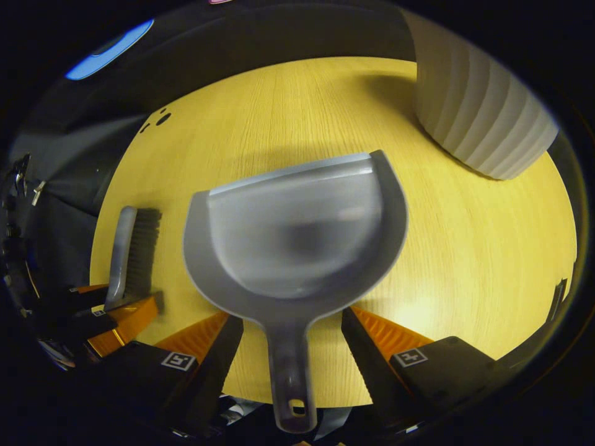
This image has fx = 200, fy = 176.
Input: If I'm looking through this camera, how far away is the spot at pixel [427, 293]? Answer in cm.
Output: about 15.4 cm
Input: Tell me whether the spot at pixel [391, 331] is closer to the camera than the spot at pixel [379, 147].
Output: yes
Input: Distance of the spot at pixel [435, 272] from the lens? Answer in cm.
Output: about 15.9 cm
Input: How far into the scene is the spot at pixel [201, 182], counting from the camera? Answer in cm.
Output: about 26.5 cm
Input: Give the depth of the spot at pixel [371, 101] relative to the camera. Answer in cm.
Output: about 25.1 cm
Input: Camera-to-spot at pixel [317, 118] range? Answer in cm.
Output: about 25.8 cm
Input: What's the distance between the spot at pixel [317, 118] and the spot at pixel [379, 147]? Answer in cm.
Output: about 10.8 cm
